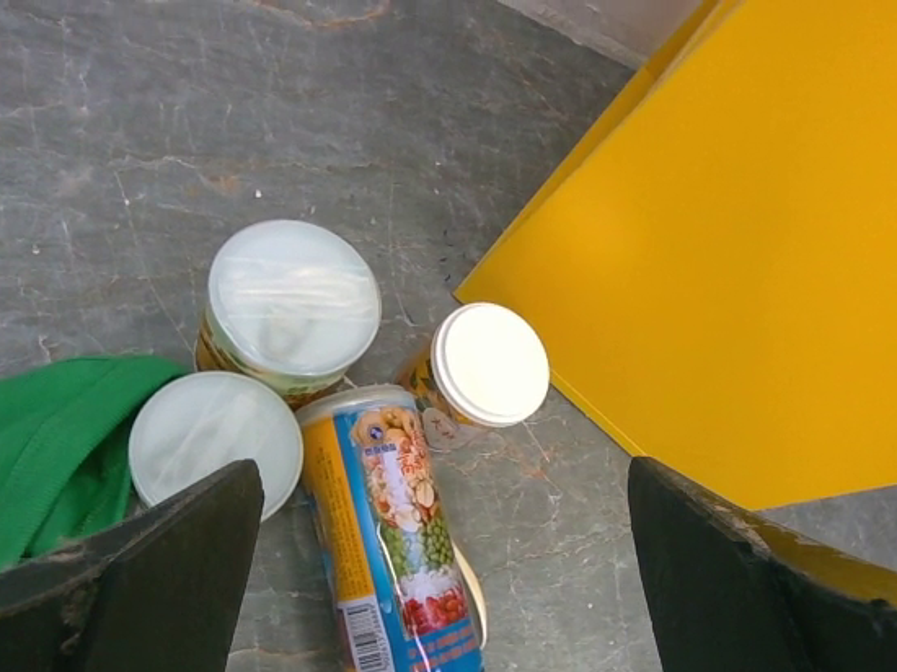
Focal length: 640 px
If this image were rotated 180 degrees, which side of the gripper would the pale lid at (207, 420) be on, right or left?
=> right
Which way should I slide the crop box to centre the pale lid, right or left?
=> left
